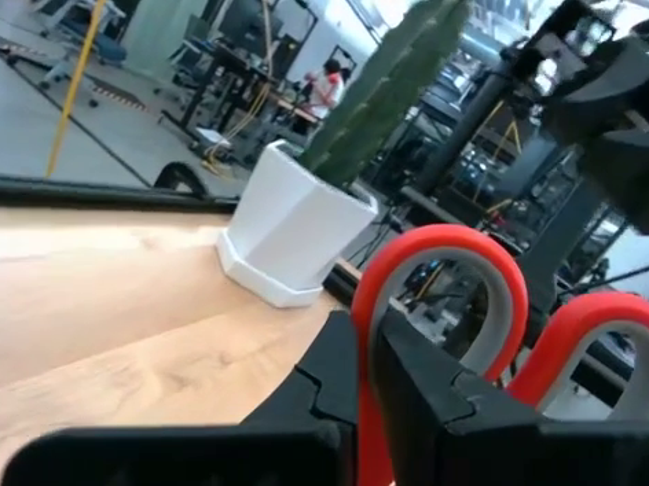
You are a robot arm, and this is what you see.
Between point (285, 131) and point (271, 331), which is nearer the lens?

Point (271, 331).

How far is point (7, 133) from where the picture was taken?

2.580 m.

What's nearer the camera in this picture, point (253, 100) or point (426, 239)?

Point (426, 239).

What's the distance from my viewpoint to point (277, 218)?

0.454 m.

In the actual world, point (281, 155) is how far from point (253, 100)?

4.879 m.

